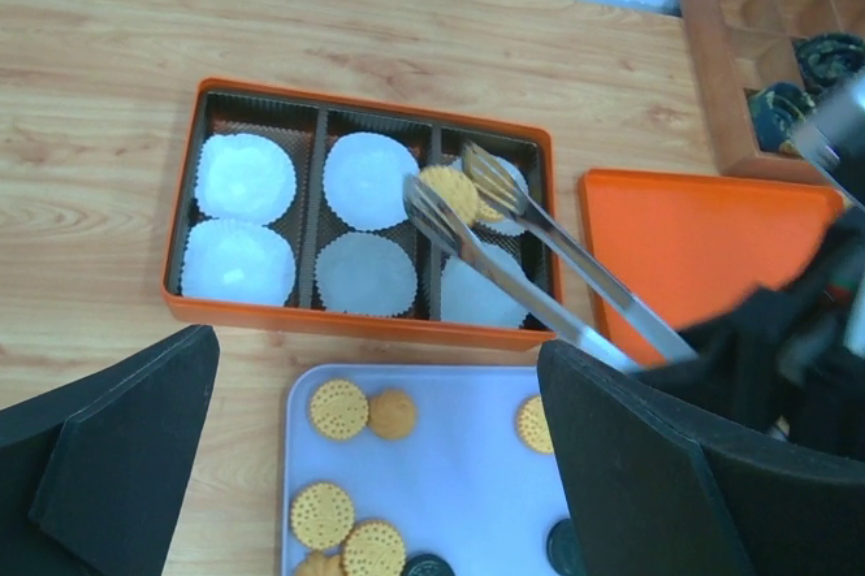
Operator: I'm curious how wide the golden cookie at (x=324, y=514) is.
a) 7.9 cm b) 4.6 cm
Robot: b) 4.6 cm
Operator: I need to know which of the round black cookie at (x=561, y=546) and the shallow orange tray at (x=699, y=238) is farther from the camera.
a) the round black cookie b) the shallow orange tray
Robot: b) the shallow orange tray
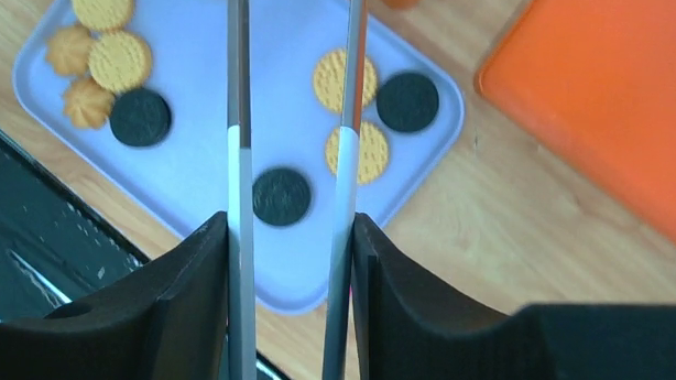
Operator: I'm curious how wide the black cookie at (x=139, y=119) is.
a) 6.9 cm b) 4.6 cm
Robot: b) 4.6 cm
